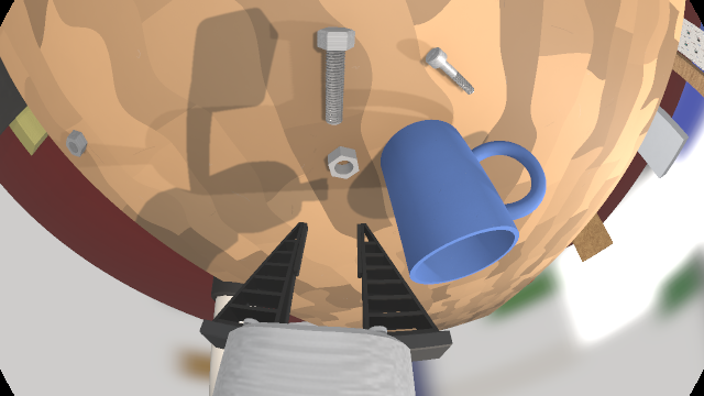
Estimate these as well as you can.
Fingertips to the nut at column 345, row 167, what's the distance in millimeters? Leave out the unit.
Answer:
59
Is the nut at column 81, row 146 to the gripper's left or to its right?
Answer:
left
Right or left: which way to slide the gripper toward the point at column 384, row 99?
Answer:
right
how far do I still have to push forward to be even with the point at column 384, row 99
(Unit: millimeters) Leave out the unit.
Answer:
52
